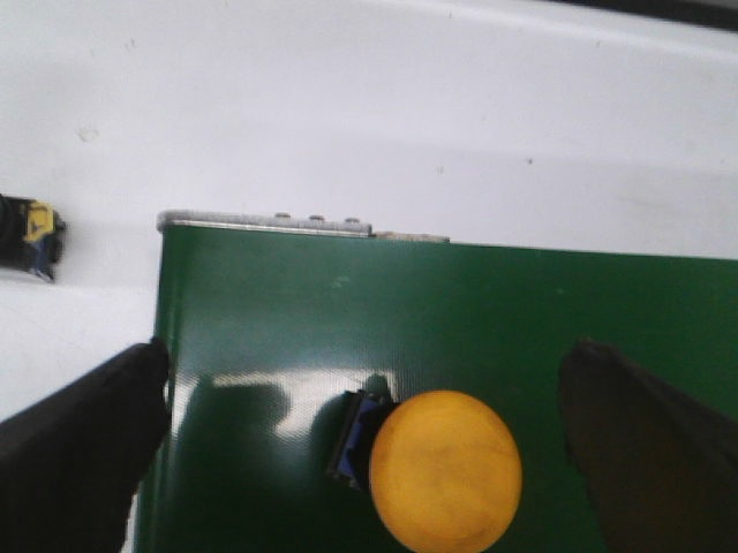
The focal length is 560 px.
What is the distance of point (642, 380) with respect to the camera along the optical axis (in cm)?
9.0

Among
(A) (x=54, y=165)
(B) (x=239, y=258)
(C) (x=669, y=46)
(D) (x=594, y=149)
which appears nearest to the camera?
(B) (x=239, y=258)

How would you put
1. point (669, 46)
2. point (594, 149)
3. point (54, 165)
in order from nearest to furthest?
point (54, 165), point (594, 149), point (669, 46)

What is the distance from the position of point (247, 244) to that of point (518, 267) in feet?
0.355

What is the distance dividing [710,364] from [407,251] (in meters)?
0.136

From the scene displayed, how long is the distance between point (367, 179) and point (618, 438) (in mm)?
225

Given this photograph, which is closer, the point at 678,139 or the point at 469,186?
the point at 469,186

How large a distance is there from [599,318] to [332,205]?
139mm

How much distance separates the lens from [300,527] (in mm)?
193

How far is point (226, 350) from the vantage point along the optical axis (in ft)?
0.661

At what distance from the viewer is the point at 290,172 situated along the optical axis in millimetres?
295

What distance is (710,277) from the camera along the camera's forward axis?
0.808 feet

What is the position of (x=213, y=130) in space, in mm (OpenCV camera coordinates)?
(-80, -62, 292)

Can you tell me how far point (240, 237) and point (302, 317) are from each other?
3.8cm

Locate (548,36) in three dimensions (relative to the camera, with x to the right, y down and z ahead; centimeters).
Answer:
(10.9, -13.2, 34.9)

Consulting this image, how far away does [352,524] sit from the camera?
19.6 cm

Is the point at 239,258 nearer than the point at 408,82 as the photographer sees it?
Yes

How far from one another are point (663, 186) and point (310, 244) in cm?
23.4

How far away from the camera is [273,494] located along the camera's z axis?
194 mm

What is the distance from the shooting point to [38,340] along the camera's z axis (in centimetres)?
25.3

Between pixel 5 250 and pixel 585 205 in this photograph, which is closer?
pixel 5 250

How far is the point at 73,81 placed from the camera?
284 mm

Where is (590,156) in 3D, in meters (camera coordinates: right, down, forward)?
(0.130, -0.056, 0.334)
